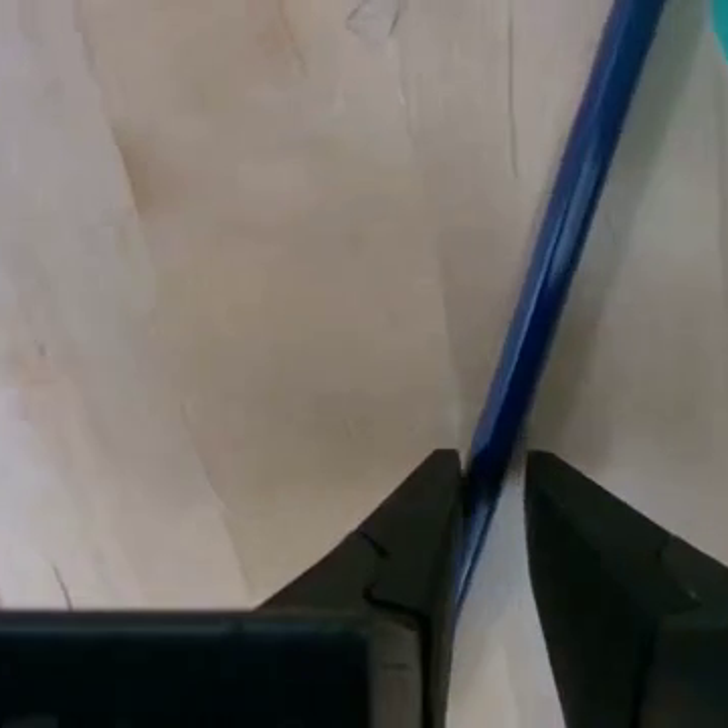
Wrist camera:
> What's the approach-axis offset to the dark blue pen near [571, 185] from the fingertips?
0.6 centimetres
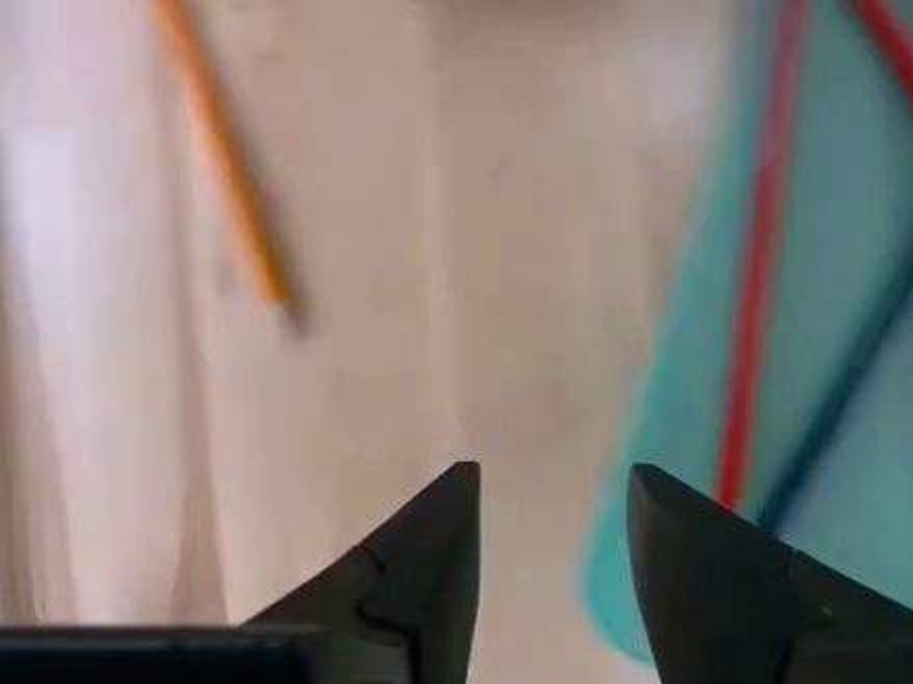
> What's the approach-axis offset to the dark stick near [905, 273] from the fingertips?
10.1 centimetres
